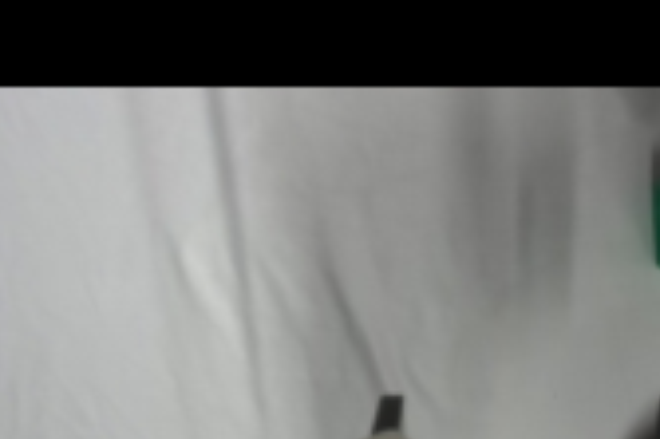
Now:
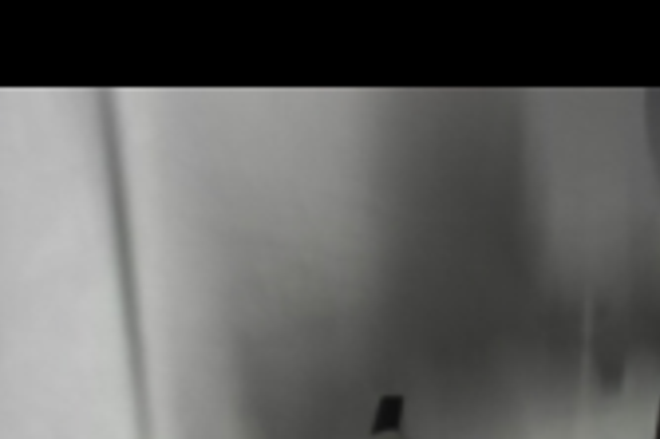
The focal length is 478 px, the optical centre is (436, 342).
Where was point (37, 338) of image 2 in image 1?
[242, 192]
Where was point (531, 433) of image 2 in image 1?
[531, 247]
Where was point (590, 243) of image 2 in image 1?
[567, 120]
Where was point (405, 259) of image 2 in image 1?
[451, 136]
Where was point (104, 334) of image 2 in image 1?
[279, 189]
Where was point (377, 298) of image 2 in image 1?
[435, 162]
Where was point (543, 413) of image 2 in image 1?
[538, 234]
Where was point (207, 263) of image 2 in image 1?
[335, 143]
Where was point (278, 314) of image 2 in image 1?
[377, 174]
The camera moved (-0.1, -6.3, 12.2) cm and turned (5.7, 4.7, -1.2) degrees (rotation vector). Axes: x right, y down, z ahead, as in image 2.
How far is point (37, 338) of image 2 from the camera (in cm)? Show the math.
Same point in image 1: (242, 192)
Lens distortion: small
With the camera's turn undone = (242, 192) rotated by (-5.7, -4.7, 1.2) degrees = (203, 234)
Disparity in x = 203 − 37 = 166 px
Pixels from centre = 203 − 436 = -233 px
Depth = (focal length × move right − pixels from centre × move ahead) / disparity = (478 × (-0.1) − (-233) × 12.2) / 166 = (-47.8 − (-2842.6)) / 166 = 2794.8 / 166 = 16.8 cm
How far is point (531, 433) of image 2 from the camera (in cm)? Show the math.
Same point in image 1: (531, 247)
Lens distortion: small
With the camera's turn undone = (531, 247) rotated by (-5.7, -4.7, 1.2) degrees = (491, 298)
Disparity in y = 298 − 433 = -135 px
Pixels from centre = 298 − 342 = -44 px
Depth = (focal length × move down − pixels from centre × move ahead) / disparity = (478 × (-6.3) − (-44) × 12.2) / (-135) = (-3011.4 − (-536.8)) / (-135) = -2474.6 / (-135) = 18.3 cm
